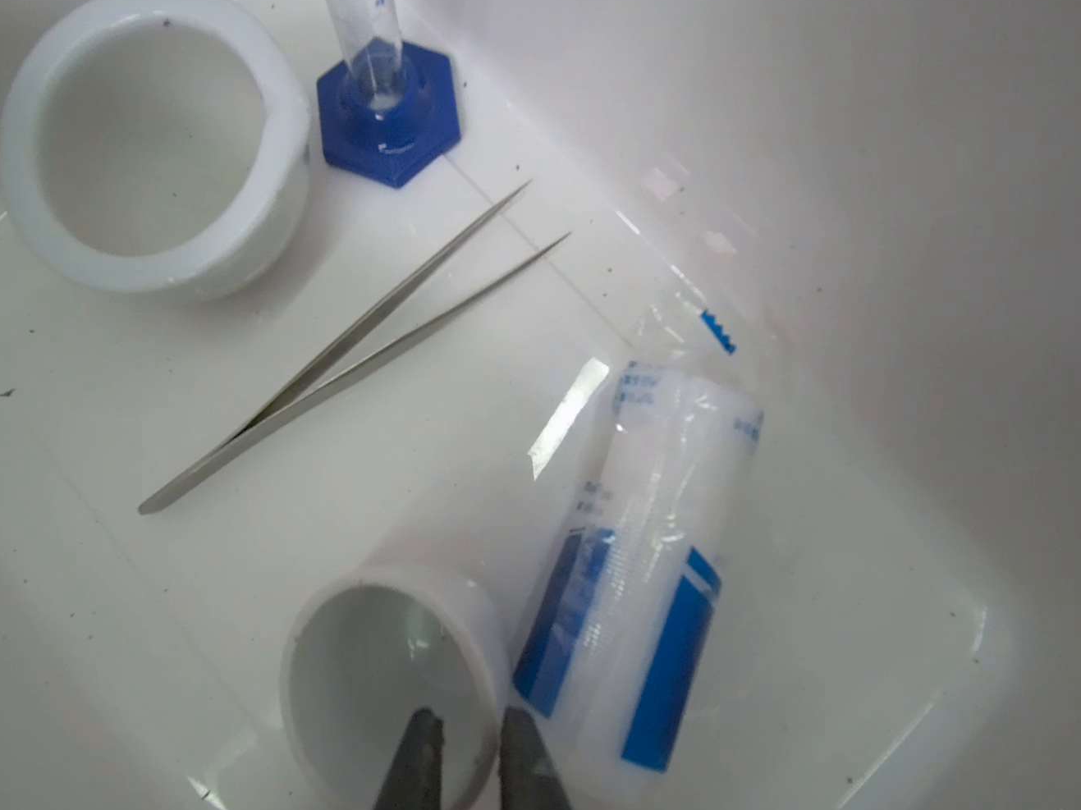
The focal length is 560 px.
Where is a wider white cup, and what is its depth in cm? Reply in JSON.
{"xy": [156, 144], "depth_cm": 14.4}
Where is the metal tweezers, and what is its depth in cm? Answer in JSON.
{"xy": [313, 397], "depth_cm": 15.2}
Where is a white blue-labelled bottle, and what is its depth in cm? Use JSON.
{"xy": [634, 596], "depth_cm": 11.2}
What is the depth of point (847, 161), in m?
0.105
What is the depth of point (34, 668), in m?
0.136
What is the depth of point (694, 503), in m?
0.114
